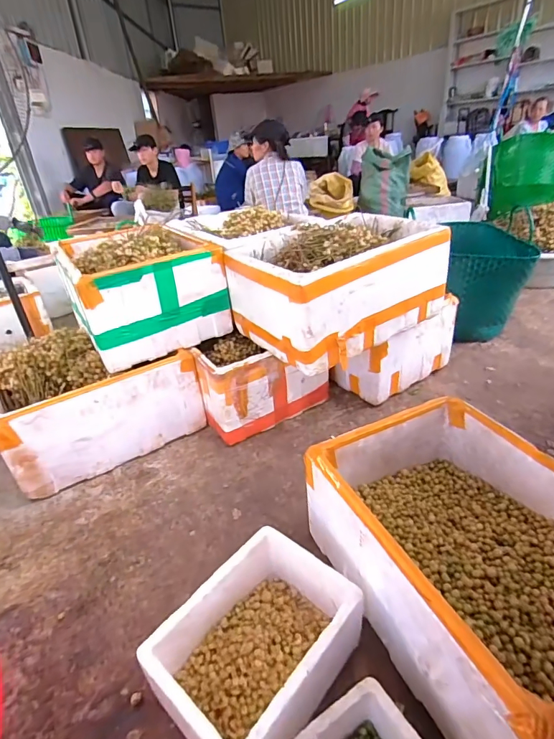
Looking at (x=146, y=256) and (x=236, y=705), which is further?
(x=146, y=256)

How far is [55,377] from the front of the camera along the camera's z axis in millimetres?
1236

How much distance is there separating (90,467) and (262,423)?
544 mm

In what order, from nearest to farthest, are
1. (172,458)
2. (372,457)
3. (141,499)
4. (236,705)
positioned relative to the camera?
(236,705), (372,457), (141,499), (172,458)

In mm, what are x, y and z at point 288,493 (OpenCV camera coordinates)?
(32, 358, 1192)

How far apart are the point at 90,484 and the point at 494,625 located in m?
1.082

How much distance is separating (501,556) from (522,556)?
0.131ft

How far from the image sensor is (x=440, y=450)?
110.7 centimetres

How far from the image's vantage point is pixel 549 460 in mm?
853

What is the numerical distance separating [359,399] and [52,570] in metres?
1.055

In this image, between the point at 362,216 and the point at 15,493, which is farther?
the point at 362,216

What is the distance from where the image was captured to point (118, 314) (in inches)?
46.54

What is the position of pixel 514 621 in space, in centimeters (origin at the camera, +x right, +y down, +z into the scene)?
(38.7, 41.0, 67.1)

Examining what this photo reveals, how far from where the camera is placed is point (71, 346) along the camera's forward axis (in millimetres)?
1289

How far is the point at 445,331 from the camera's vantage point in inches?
59.91

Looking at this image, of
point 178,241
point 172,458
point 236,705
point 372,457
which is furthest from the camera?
point 178,241

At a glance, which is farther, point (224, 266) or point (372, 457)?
point (224, 266)

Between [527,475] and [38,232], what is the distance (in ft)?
8.820

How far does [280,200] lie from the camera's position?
2.372 metres

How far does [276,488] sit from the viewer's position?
3.964 feet

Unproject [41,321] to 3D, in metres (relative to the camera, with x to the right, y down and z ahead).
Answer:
(-1.143, -0.231, 2.000)

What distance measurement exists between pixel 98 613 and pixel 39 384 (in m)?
0.659

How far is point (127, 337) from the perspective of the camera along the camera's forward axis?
1.227m
